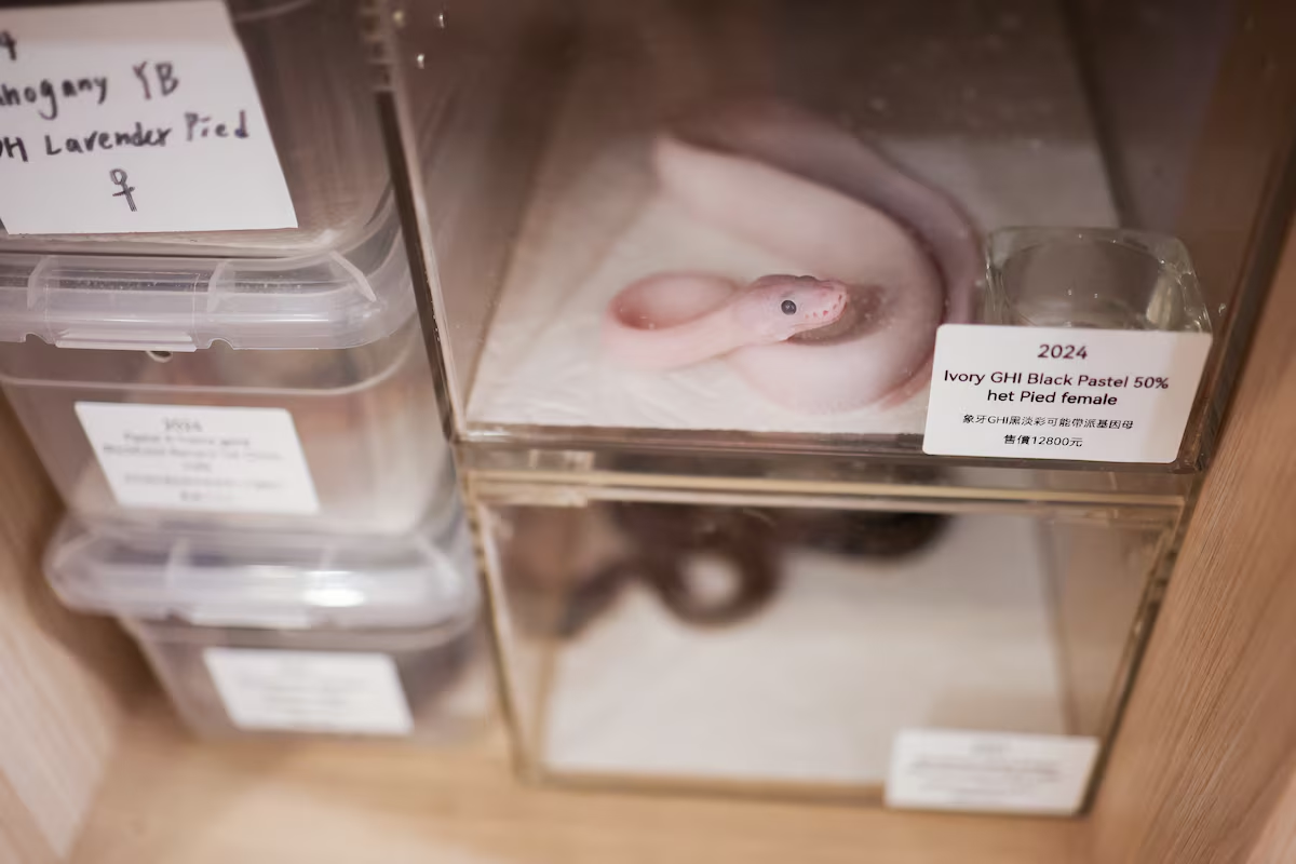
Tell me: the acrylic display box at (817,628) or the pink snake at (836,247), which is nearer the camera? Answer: The pink snake.
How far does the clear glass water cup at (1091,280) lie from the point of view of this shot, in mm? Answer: About 450 mm.
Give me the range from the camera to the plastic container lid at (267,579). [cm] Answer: About 50.1 cm.
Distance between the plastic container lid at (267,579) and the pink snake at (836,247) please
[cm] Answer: About 17.7 cm.
